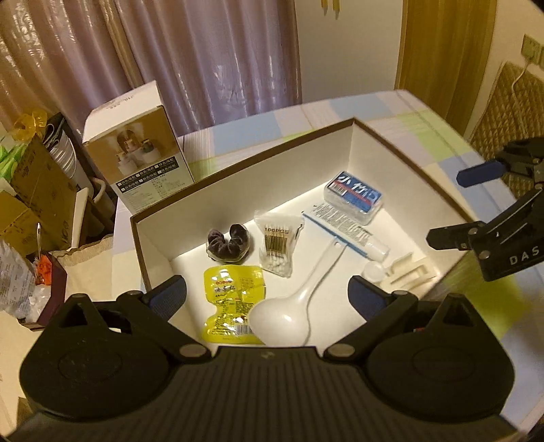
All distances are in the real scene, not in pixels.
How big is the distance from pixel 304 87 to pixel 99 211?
1.346 meters

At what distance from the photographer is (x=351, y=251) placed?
34.4cm

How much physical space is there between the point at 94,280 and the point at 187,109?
3.500 feet

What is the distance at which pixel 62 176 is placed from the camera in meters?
0.932

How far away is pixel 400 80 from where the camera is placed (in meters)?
0.580

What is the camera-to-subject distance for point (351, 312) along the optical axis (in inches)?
11.54

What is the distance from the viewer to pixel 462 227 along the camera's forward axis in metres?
0.142

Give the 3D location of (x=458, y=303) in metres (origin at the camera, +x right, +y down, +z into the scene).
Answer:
(0.074, 0.034, 0.073)

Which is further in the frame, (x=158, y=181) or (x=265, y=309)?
(x=158, y=181)

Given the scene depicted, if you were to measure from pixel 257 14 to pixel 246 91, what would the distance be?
48.3cm

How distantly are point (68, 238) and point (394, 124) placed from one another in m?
1.225

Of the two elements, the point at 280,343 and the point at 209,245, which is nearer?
the point at 280,343

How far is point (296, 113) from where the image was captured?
560 millimetres

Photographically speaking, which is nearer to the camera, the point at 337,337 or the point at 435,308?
the point at 435,308

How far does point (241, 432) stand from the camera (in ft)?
0.113

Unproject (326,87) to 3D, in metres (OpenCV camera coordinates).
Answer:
(0.277, -0.601, 1.058)

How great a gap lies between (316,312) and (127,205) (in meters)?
0.351

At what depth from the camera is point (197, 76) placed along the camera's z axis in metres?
1.223

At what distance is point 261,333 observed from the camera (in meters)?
0.260

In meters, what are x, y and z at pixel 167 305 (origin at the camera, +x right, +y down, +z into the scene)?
(-0.046, 0.041, 0.105)

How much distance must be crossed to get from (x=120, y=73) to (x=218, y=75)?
21.61 inches

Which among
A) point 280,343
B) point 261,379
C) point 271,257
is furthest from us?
point 271,257

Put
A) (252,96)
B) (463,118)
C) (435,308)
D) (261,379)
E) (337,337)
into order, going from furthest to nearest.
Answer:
(252,96), (463,118), (337,337), (435,308), (261,379)
